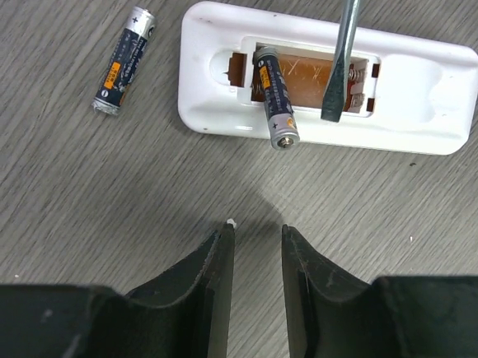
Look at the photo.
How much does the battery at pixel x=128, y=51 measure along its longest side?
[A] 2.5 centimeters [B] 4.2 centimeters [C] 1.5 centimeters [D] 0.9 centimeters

[B]

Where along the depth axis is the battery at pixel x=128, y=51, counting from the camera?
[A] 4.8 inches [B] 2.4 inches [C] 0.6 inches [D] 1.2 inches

[A]

